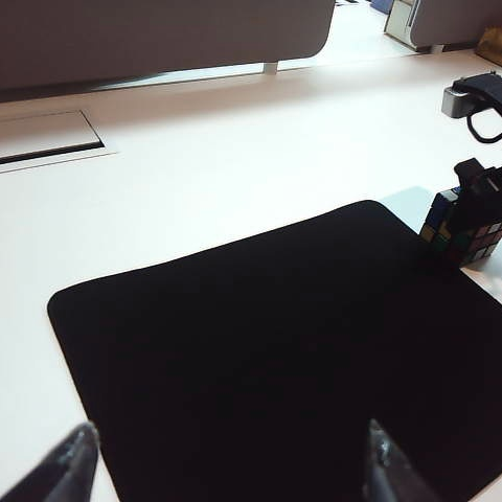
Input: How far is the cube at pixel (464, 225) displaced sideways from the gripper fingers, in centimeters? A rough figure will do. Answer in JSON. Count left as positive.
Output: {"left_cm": -19}
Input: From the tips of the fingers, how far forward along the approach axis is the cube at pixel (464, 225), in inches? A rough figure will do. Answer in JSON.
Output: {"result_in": 14}
